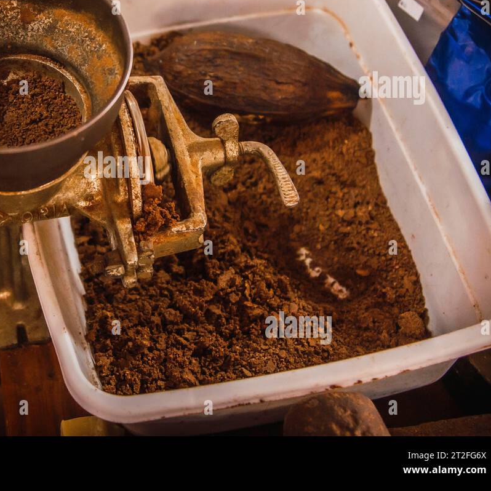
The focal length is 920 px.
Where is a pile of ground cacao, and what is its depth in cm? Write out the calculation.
Pixel: (263, 271)
Endpoints: (95, 355), (387, 208)
Span in pixels = sqrt((387 - 95)**2 + (355 - 208)**2) = 327 px
True span ~ 24.9 cm
Depth = focal length * true span / span in pixels = 920 * 24.9 / 327 = 70.1 cm
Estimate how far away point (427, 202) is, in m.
0.72
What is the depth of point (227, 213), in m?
0.73
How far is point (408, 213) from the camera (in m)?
0.74
